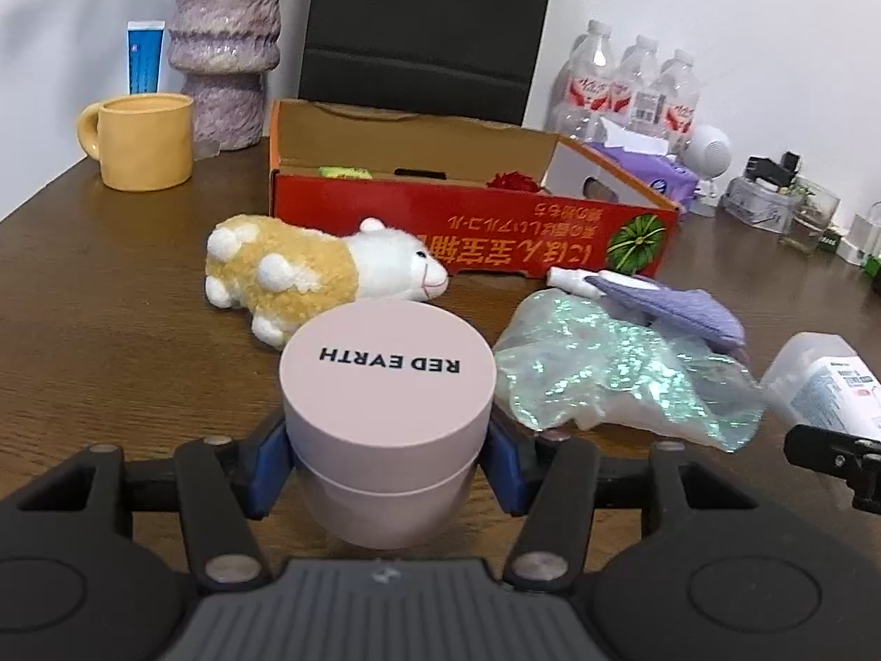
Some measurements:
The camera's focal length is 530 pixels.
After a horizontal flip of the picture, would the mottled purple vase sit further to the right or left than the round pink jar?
right
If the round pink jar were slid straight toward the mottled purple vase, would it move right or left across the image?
left
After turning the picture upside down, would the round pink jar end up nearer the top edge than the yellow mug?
yes
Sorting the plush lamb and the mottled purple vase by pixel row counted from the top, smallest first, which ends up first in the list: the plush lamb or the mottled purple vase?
the mottled purple vase
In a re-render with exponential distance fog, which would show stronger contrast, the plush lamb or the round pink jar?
the round pink jar
